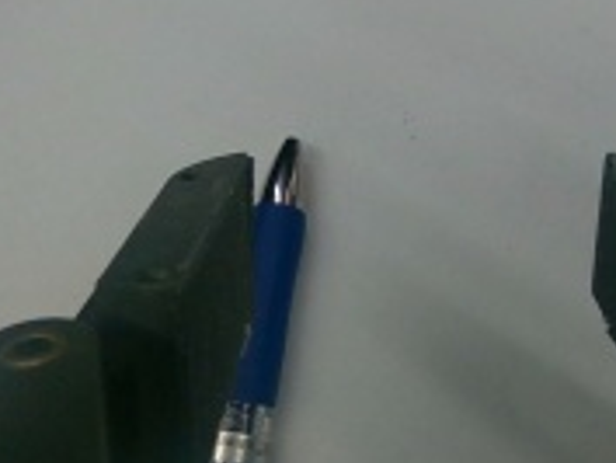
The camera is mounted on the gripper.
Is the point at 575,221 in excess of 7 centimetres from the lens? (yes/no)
Yes.

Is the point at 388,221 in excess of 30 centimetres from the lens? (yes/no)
No.

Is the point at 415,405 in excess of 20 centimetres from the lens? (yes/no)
No.

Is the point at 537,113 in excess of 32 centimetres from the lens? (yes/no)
No.

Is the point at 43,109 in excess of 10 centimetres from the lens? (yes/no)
Yes.

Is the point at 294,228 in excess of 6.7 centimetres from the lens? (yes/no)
Yes.

